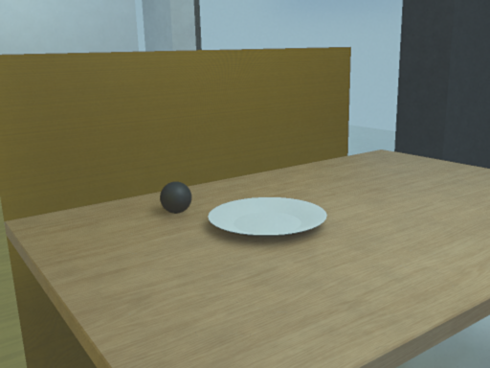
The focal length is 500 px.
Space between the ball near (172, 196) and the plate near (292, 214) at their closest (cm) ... 6
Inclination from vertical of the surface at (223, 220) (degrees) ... 69
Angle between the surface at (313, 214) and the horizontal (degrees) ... 22
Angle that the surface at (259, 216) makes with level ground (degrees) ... 1
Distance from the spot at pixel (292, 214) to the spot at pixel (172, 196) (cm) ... 24
